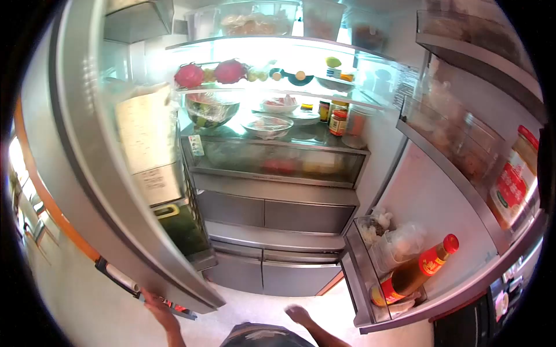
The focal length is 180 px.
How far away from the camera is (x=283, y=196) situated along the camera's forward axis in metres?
0.703

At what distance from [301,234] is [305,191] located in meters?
0.255

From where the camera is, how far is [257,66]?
1.918 ft

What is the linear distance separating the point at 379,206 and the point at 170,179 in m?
0.483

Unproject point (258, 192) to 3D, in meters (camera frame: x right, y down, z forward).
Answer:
(-0.090, 0.096, 0.713)

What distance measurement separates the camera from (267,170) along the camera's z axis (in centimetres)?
69.3

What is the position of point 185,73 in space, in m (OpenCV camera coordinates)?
(-0.332, -0.331, 0.484)

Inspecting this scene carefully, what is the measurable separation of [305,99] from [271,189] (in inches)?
20.11

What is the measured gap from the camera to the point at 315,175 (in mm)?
734

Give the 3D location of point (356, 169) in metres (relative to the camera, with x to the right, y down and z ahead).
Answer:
(0.294, 0.003, 0.648)

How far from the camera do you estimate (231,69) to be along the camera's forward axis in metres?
0.519

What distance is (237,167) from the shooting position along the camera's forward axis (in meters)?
0.698

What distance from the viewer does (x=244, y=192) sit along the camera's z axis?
715 mm

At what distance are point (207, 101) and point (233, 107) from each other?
94 millimetres

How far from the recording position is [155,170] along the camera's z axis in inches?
7.63

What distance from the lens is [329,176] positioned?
74.5 cm
